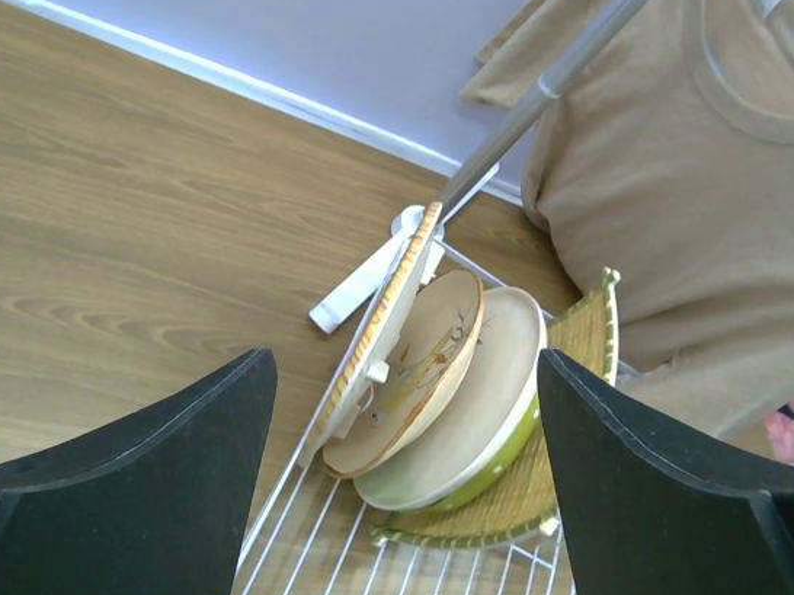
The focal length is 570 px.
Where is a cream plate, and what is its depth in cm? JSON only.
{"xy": [487, 416], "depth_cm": 39.7}
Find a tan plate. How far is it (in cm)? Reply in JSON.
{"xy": [429, 361], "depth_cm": 45.5}
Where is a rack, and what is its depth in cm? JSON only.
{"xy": [313, 572], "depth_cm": 46.3}
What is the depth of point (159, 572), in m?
0.09
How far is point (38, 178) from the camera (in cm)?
50.8
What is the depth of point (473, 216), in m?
0.75
